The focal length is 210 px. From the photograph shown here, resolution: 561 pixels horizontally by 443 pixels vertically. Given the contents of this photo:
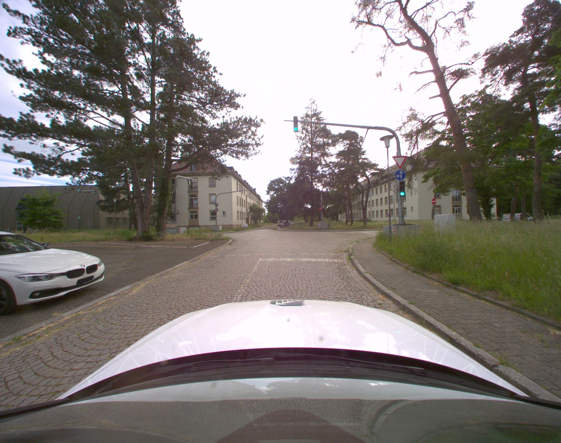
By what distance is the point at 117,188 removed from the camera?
34.8m

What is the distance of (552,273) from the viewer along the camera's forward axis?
10.2 ft

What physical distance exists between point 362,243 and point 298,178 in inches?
1041

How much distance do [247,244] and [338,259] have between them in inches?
286

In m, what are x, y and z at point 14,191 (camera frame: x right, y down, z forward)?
(-57.39, -6.07, 44.61)

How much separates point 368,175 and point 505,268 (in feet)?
94.3

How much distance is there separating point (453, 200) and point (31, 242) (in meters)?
58.2

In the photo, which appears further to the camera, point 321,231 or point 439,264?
point 321,231

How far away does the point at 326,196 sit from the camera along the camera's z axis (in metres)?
41.1

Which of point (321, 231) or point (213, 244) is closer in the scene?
point (213, 244)

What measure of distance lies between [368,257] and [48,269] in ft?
28.6

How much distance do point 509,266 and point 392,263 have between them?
3.18 meters

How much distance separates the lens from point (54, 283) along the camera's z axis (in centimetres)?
400

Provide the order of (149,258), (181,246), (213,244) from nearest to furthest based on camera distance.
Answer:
(149,258) < (181,246) < (213,244)

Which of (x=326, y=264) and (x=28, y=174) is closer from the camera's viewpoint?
(x=326, y=264)

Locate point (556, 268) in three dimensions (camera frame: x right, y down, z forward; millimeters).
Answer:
(3615, 633, 2790)

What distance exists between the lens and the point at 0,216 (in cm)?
4477

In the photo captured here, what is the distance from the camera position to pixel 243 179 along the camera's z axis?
62749 millimetres

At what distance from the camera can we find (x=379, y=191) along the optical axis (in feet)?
209

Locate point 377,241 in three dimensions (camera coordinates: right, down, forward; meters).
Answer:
(4.98, 1.15, 11.25)

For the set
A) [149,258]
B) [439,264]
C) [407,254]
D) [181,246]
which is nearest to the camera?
[439,264]

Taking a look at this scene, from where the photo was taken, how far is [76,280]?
4.37 m

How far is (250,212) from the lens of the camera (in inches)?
2568
